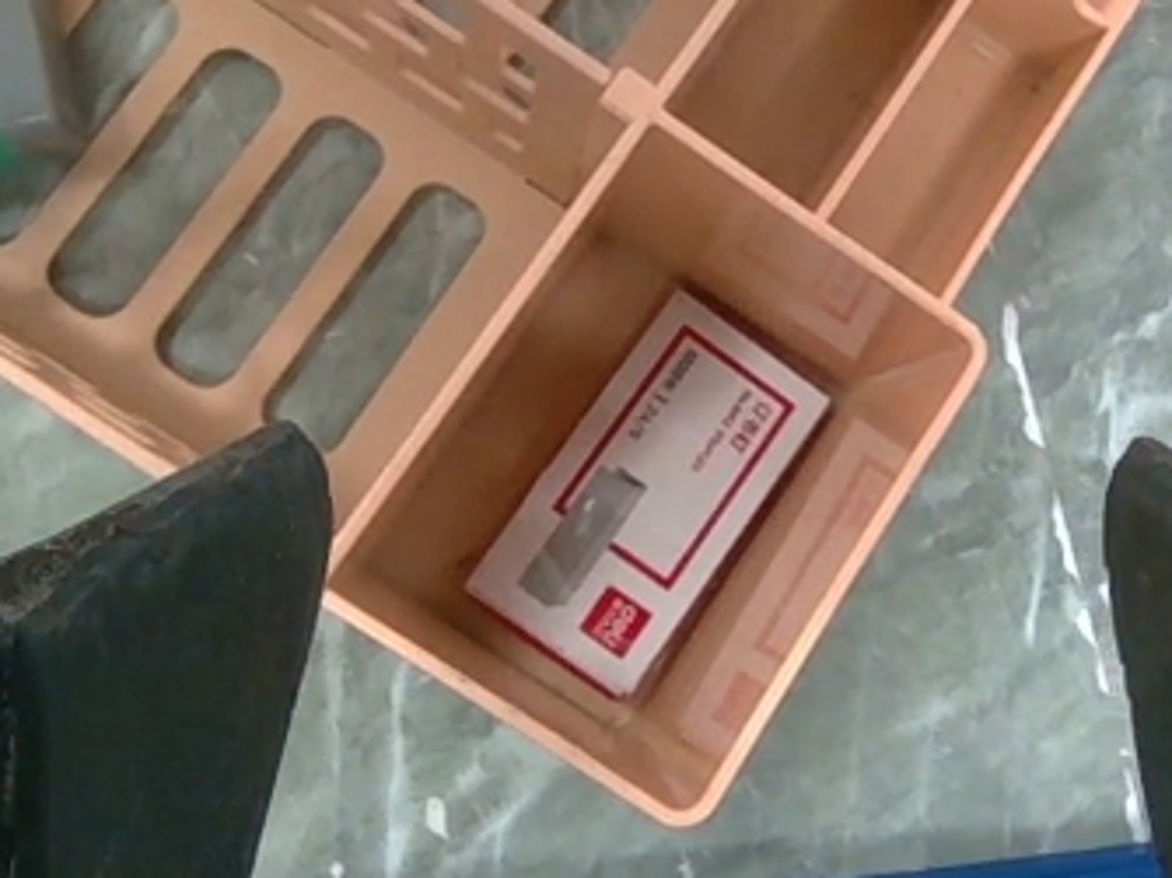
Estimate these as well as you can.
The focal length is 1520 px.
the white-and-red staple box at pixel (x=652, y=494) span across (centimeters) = 4
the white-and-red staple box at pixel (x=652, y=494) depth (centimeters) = 28
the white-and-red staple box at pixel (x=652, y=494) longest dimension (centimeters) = 7
